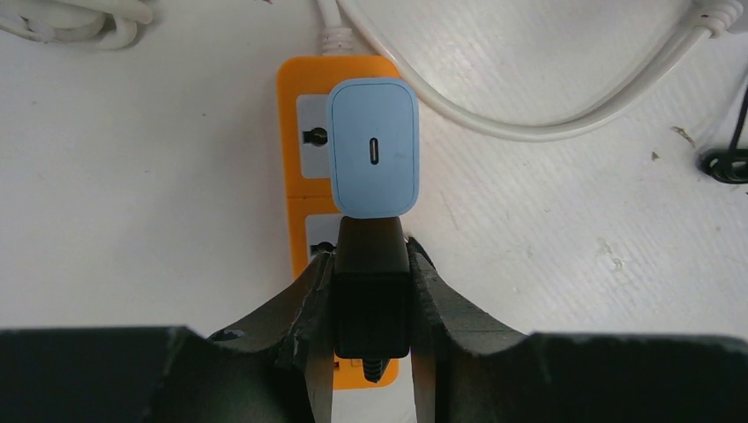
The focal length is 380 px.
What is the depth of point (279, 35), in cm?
17.0
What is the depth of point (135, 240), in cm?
20.1
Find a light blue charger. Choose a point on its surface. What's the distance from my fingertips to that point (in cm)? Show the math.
Where the fingertips would meet: pixel (375, 263), depth ≈ 14.9 cm
Light blue charger: pixel (372, 103), depth ≈ 11.0 cm
Ahead = object depth - fingertip depth = 11.0 - 14.9 = -3.9 cm
Right of the fingertips ≈ 0.0 cm
Down from the fingertips ≈ -5.1 cm
Total distance = sqrt(ahead^2 + right^2 + down^2) = sqrt((-3.9)^2 + 0.0^2 + (-5.1)^2) = 6.4 cm
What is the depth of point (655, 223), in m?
0.20
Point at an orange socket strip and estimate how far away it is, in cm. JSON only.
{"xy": [310, 75], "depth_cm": 14.7}
